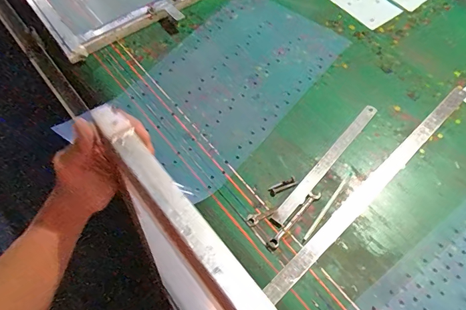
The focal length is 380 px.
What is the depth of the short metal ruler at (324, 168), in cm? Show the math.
Edge pixels: (375, 108), (274, 223)
Physical size across the line of sight ~ 30.1 cm
Size in the image = sqrt((375 - 274)**2 + (223 - 108)**2) = 153 px
Distance from the camera = focal length * physical size / size in the image = 380 * 30.1 / 153 = 74.8 cm
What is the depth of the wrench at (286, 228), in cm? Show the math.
Edge pixels: (317, 194), (268, 249)
Physical size across the line of sight ~ 13.5 cm
Size in the image = sqrt((317 - 268)**2 + (249 - 194)**2) = 74 px
Distance from the camera = focal length * physical size / size in the image = 380 * 13.5 / 74 = 69.3 cm
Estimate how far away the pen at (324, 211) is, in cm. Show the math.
Edge pixels: (352, 171), (302, 242)
Physical size across the line of sight ~ 16.0 cm
Size in the image = sqrt((352 - 302)**2 + (242 - 171)**2) = 87 px
Distance from the camera = focal length * physical size / size in the image = 380 * 16.0 / 87 = 69.9 cm
